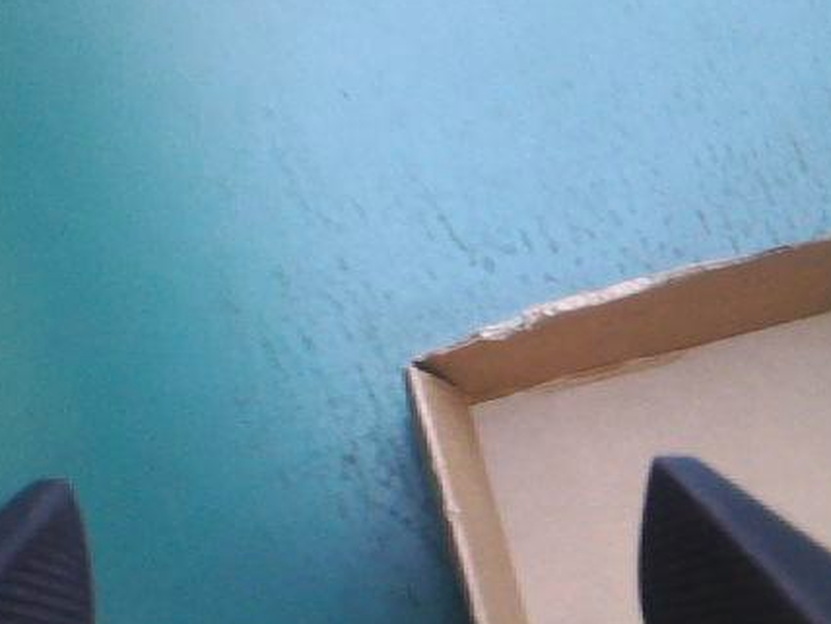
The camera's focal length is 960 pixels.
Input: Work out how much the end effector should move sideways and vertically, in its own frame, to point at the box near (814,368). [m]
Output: Right by 0.177 meters; down by 0.088 meters
